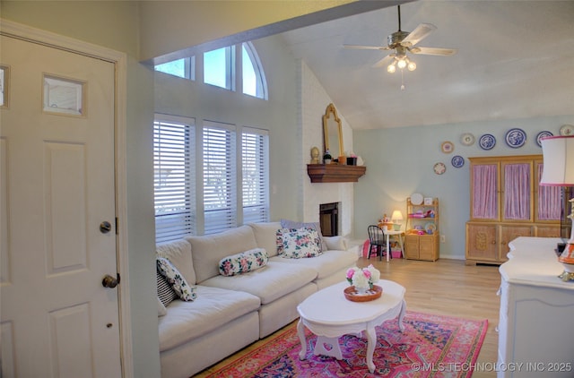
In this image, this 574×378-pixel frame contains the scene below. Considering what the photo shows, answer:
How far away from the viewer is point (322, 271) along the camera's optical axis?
14.3 feet

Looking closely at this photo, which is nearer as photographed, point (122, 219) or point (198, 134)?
point (122, 219)

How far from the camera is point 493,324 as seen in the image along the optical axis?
365cm

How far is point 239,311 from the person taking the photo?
122 inches

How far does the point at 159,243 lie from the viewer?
367 centimetres

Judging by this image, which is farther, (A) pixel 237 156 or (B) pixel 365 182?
(B) pixel 365 182

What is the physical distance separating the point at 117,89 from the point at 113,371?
1540 millimetres

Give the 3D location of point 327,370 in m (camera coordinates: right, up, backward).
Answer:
(0.30, -1.34, -2.84)

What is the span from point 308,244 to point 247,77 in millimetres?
2254

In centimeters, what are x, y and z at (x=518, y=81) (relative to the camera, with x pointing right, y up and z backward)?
(326, 151, -541)

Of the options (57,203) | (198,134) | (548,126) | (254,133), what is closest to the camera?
(57,203)

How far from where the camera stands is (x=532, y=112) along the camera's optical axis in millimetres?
6008

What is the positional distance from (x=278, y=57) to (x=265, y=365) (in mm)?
4013

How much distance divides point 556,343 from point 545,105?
4.98 m

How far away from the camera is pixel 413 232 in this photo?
22.6ft

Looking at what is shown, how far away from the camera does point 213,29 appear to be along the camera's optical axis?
6.07 ft

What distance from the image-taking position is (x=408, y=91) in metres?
6.08

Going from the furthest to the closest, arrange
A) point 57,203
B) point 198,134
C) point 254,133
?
point 254,133 → point 198,134 → point 57,203

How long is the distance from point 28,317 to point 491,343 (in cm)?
334

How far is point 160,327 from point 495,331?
9.48 feet

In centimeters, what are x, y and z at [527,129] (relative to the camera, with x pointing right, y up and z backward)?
(385, 95, -616)

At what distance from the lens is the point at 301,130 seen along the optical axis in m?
5.74

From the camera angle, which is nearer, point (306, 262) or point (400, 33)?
point (400, 33)
